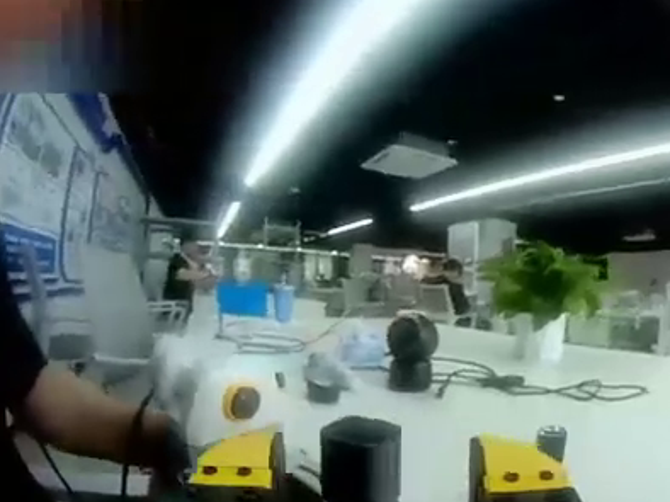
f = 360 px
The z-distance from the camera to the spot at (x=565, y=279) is 0.72 metres.
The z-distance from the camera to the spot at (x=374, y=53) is 2.51 metres.
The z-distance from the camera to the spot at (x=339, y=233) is 5.68 metres.
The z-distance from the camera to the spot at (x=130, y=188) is 4.02 metres.
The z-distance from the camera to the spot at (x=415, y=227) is 5.54 metres.
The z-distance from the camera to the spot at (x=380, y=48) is 2.44 metres.
